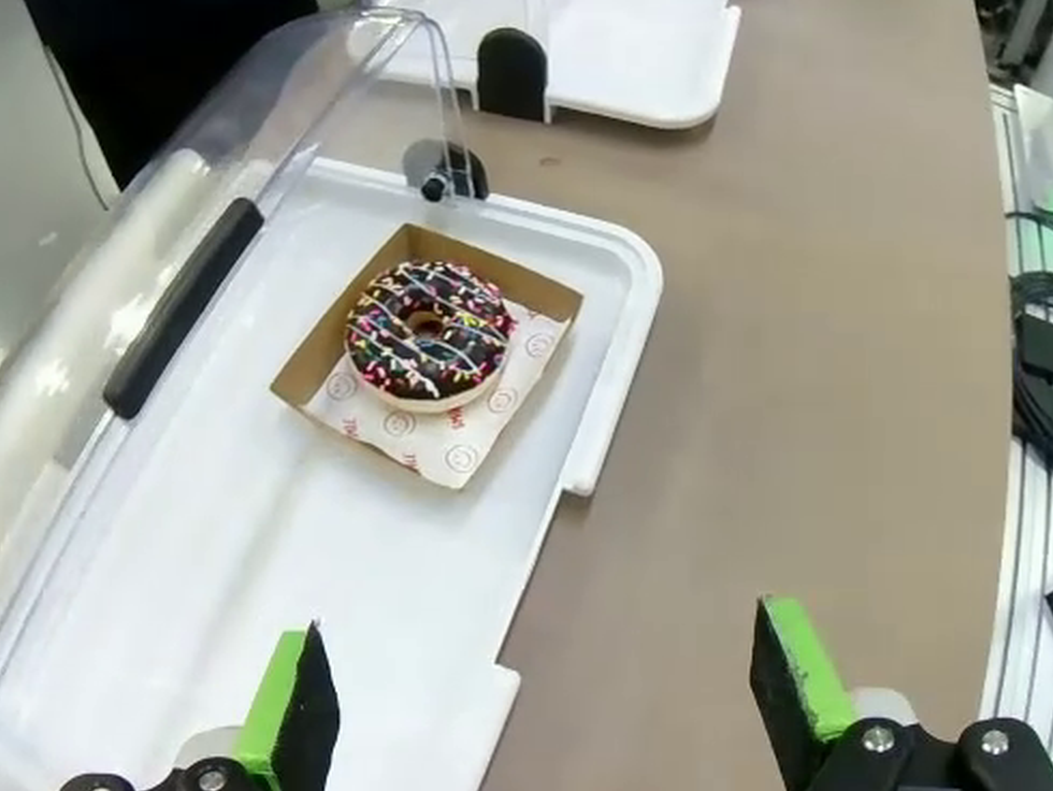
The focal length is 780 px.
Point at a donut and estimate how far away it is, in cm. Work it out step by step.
Position in the image: (430, 327)
Edge pixels: (356, 299), (498, 370)
Size in pixels = √((498 − 356)² + (370 − 299)²) = 159 px
Actual size ≈ 9.2 cm
Depth = focal length × actual size ÷ size in pixels = 780 × 9.2 ÷ 159 = 45.1 cm
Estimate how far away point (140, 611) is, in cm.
39.0
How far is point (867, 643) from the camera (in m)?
0.379
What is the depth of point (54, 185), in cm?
188.7
